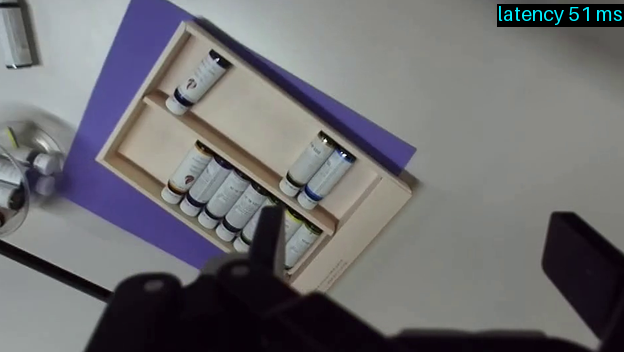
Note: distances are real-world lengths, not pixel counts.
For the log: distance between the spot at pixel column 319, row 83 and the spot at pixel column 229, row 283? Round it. ~16 inches
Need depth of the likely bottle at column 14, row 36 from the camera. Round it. ~20 inches
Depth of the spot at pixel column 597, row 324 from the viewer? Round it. ~5 inches
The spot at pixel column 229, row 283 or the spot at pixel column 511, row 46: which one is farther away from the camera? The spot at pixel column 511, row 46
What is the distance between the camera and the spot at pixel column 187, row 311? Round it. ~4 inches
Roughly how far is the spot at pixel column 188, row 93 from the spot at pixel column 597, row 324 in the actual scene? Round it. ~17 inches
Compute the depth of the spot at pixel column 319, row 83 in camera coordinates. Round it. ~20 inches
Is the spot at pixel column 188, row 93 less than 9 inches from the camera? No
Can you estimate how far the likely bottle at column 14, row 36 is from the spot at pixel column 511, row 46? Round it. ~20 inches
